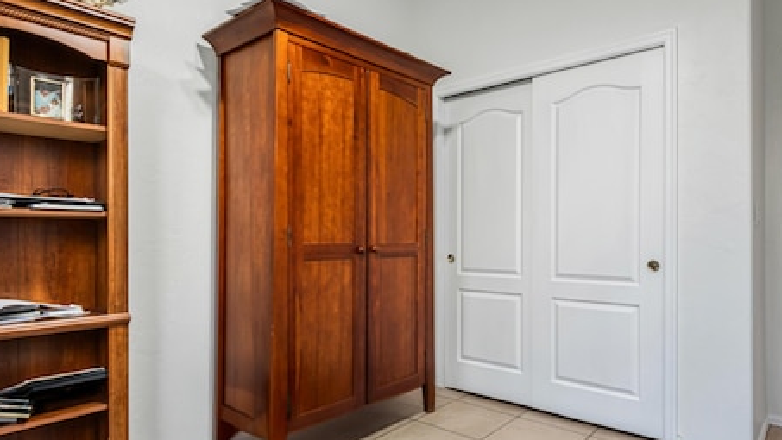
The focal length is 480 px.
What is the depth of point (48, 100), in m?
1.795
